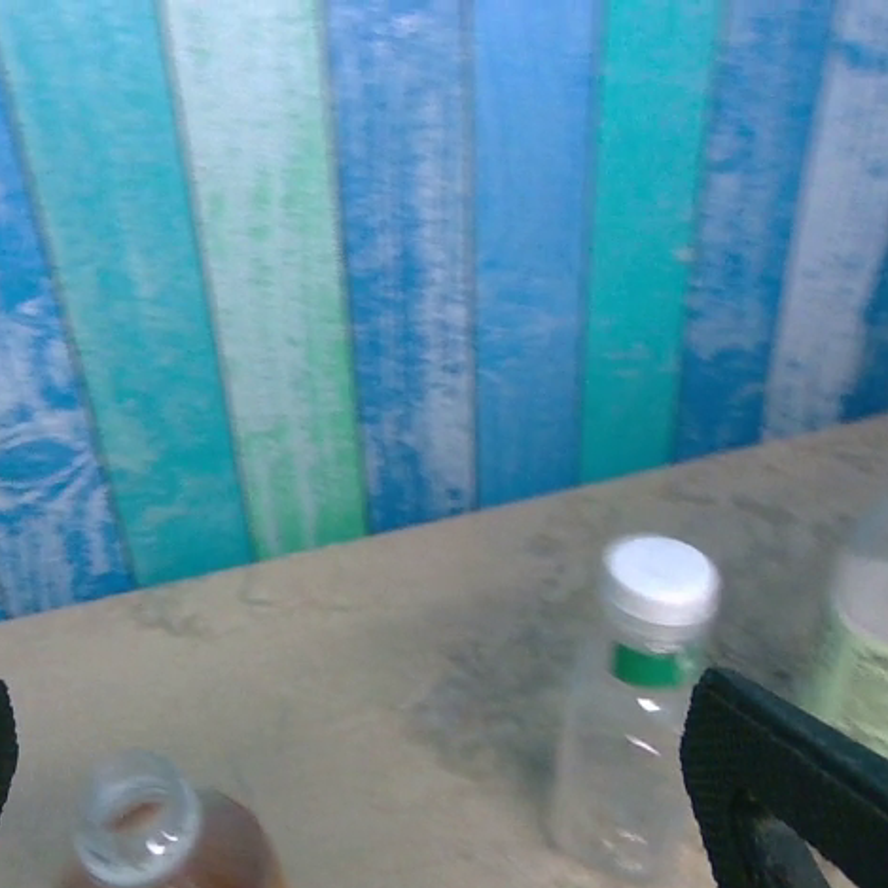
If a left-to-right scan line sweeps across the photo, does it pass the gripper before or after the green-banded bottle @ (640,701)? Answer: before
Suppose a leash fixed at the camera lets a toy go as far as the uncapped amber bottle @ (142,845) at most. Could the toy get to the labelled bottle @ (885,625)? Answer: no
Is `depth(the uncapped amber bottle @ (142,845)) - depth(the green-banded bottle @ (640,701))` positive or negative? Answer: negative
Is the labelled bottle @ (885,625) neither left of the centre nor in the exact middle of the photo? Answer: yes
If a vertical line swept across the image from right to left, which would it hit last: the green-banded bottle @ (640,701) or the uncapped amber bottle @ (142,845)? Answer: the uncapped amber bottle
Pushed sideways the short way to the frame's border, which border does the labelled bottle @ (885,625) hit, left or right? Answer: right
